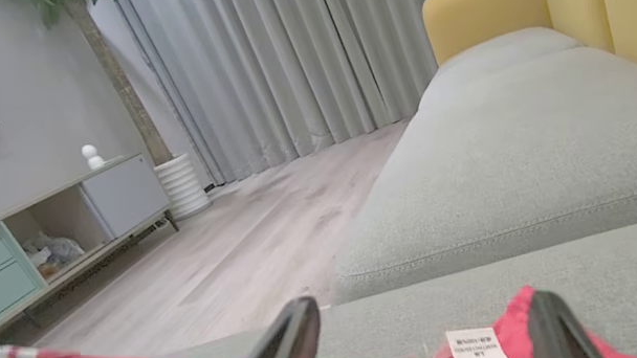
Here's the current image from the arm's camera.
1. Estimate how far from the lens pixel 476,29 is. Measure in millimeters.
Approximately 2644 mm.
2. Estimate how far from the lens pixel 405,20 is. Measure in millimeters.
Approximately 3562 mm.
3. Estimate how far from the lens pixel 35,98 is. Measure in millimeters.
Approximately 3188 mm.
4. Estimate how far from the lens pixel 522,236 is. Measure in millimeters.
Approximately 537 mm.
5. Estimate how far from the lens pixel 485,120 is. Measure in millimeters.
Approximately 918 mm.
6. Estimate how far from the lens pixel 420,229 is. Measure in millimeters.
Approximately 612 mm.
